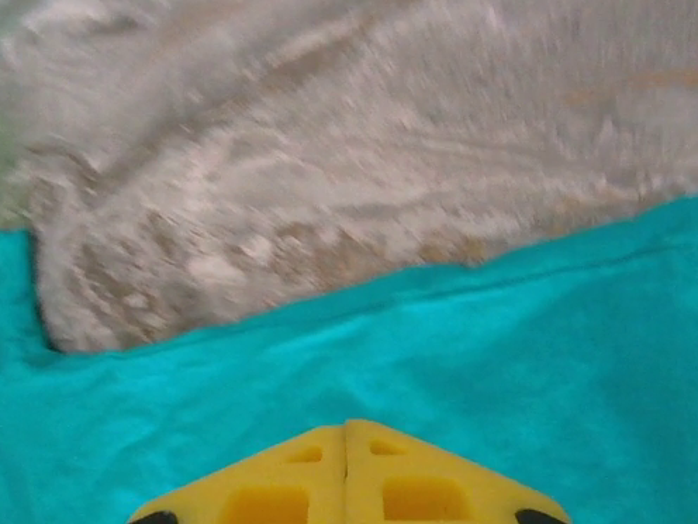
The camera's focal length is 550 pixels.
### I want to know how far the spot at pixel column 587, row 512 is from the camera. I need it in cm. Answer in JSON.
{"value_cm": 17.3}

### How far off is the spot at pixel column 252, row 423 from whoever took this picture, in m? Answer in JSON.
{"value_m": 0.247}

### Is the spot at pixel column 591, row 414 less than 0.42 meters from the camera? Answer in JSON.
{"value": true}

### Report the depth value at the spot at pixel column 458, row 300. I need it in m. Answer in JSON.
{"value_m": 0.195}

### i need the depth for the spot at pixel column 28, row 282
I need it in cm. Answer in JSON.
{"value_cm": 35.7}

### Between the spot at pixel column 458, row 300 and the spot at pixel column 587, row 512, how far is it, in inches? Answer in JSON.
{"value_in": 3.0}

